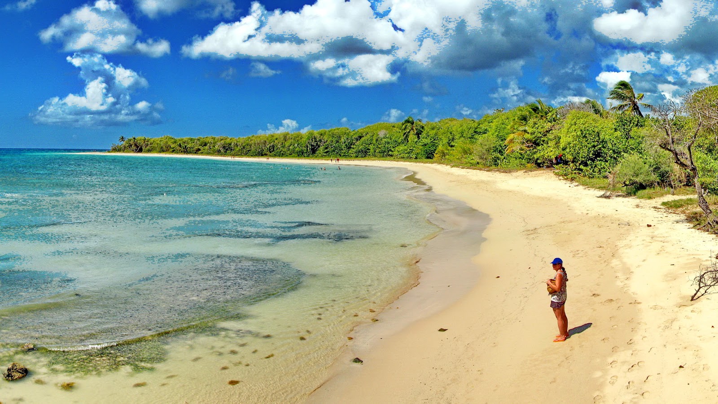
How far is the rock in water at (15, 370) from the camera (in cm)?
666.4
